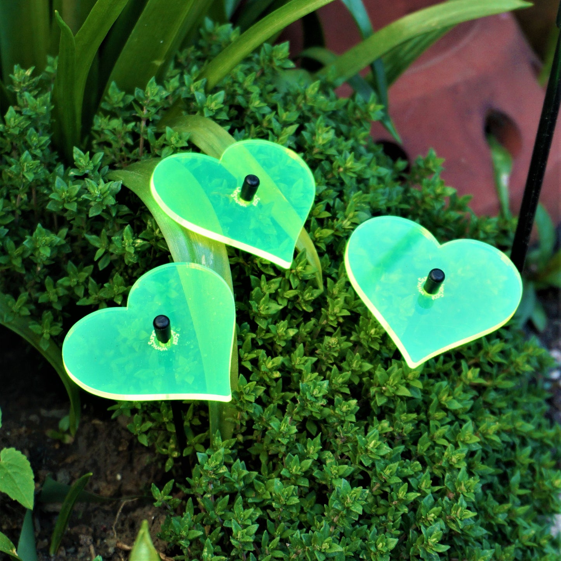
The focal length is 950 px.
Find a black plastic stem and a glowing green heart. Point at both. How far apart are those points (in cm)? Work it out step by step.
Black plastic stem: pixel (180, 435), depth ≈ 41.8 cm
Glowing green heart: pixel (405, 297), depth ≈ 40.1 cm
Offset across the image ≈ 11.4 cm
Depth offset = 41.8 − 40.1 = 1.7 cm
Straight-line distance = √(offset across the image² + depth offset²) = √(11.4² + 1.7²) = 11.5 cm
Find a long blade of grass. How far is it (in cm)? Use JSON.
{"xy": [191, 254], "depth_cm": 40.2}
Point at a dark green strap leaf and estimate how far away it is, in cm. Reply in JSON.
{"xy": [66, 92], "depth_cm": 43.2}
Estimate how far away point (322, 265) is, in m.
0.442
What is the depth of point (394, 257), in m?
0.412
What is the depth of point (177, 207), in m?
0.395
